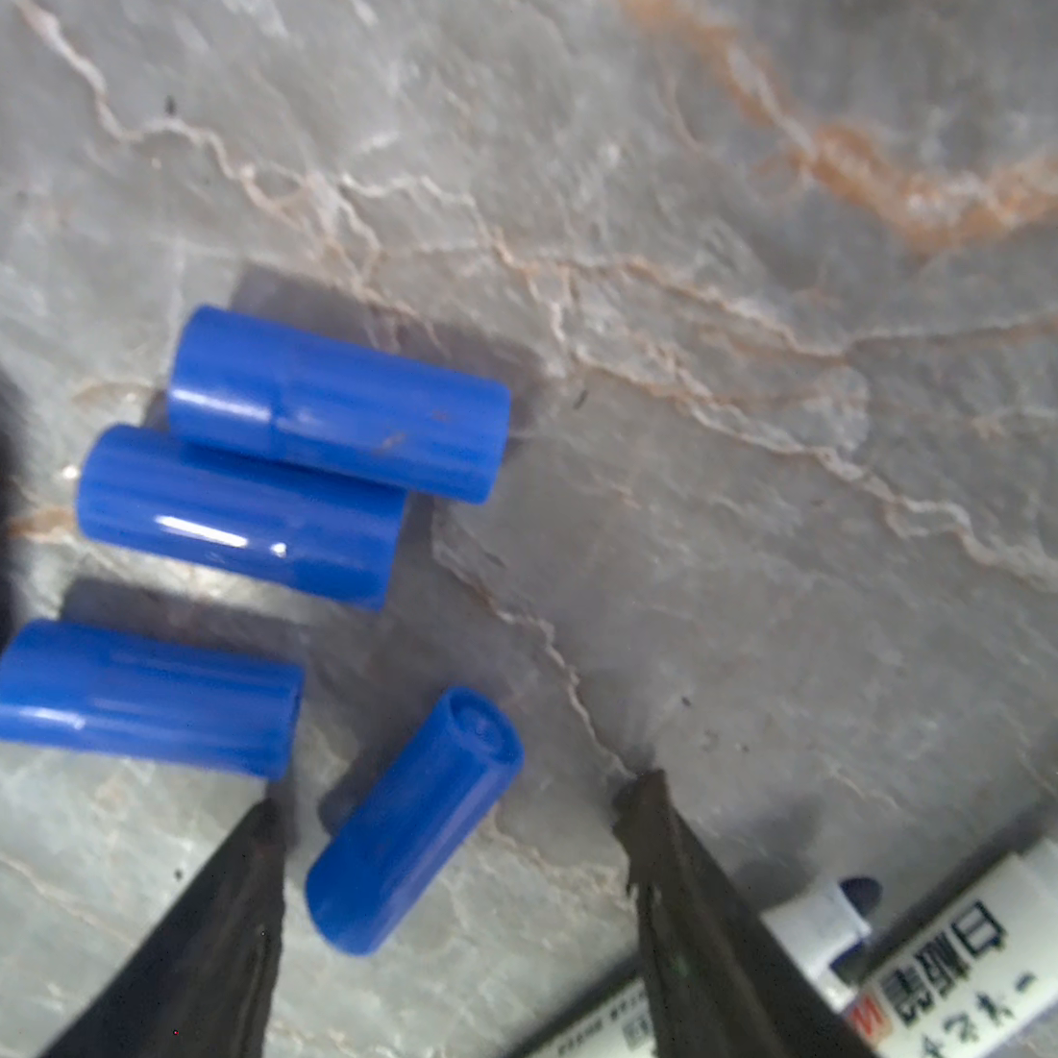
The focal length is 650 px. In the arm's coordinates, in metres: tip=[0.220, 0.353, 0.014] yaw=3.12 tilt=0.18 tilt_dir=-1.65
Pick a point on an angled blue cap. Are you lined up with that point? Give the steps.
Angled blue cap: pixel (412, 822)
Going straight down, the gripper lands at: (452, 838)
Error right in the picture ≈ -0.005 m
Error up in the picture ≈ 0.010 m
Picture right, in the arm's axes = (cos(yaw), sin(yaw)) = (cos(3.12), sin(3.12)) = (-1.000, 0.022)
Picture up, in the arm's axes = (-sin(yaw), cos(yaw)) = (-0.022, -1.000)
Move = error right × picture right + error up × picture up = -0.005 × (-1.000, 0.022) + 0.010 × (-0.022, -1.000) = (0.005, -0.010) m
Goal = tip + move = (0.220, 0.353) + (0.005, -0.010) = (0.225, 0.343) m
Length of the move = √(0.005² + (-0.010)²) = 0.011 m
Lined up (within 0.02 m)? 0.011 < 0.02, so yes
